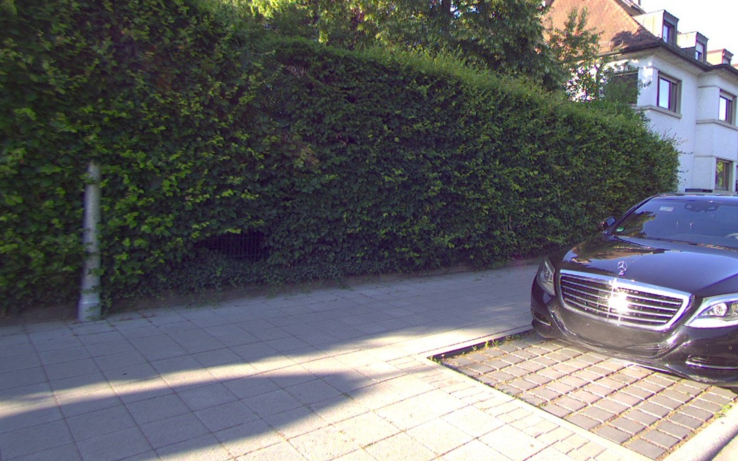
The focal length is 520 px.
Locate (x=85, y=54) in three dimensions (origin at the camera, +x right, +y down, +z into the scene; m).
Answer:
(-2.47, -1.49, 4.60)

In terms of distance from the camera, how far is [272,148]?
5825 millimetres

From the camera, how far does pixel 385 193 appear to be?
6833mm

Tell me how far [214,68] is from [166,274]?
207 cm

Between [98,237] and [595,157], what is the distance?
875cm

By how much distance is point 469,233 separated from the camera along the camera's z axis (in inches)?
313

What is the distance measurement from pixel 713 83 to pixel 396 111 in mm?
21351

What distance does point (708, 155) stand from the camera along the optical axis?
2170 centimetres

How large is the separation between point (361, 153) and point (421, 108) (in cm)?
111

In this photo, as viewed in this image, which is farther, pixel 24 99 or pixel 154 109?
pixel 154 109

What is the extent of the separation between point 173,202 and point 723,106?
24.6m

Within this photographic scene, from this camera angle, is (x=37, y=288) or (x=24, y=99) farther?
(x=37, y=288)

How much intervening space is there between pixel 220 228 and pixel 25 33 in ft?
7.56

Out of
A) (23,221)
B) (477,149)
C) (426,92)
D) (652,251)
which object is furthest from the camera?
(477,149)

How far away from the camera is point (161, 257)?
528 cm

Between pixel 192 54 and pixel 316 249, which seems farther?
pixel 316 249

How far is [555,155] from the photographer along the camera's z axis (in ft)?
30.0

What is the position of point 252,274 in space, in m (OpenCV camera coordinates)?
(-1.31, 0.47, 6.00)

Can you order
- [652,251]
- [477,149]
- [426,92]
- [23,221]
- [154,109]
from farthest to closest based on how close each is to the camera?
1. [477,149]
2. [426,92]
3. [154,109]
4. [23,221]
5. [652,251]

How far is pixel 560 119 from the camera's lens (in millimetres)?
8993

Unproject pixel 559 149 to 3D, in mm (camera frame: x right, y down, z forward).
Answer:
(3482, -1422, 9173)

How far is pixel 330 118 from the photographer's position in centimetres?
613

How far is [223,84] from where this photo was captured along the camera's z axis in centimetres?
533
